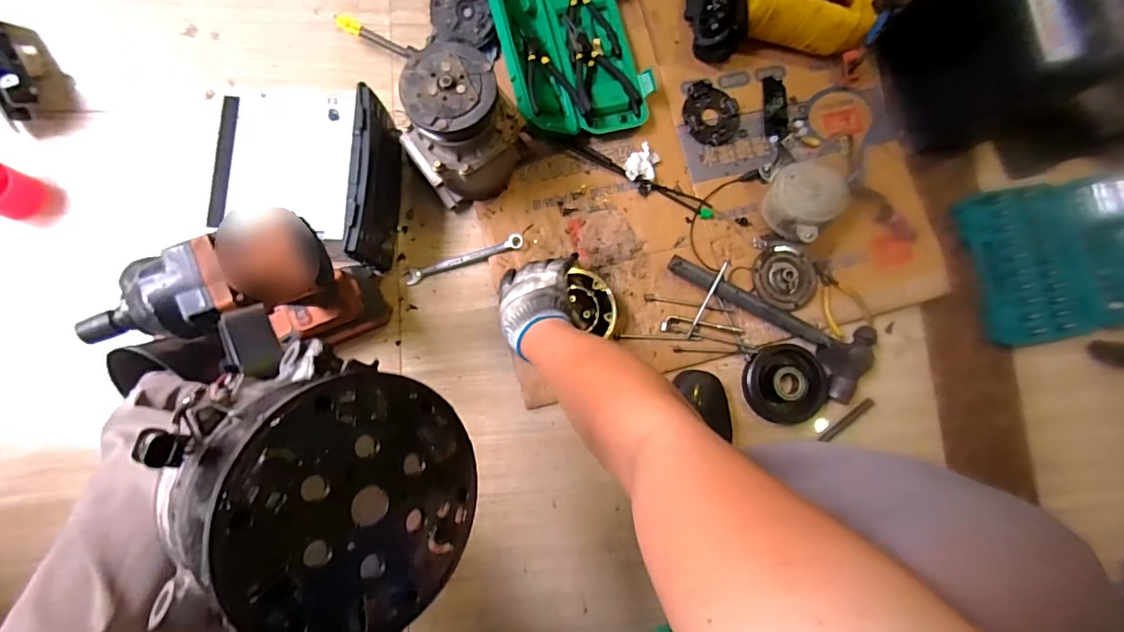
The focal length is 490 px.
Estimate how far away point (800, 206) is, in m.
0.684
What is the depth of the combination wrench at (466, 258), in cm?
69.3
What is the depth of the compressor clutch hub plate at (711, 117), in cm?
75.2
